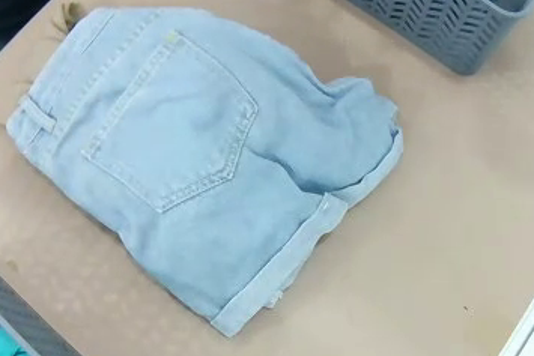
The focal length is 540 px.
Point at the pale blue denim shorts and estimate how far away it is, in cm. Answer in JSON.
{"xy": [185, 126], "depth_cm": 41.5}
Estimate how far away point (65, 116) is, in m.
0.447
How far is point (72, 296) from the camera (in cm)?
47.0
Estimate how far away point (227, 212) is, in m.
0.419
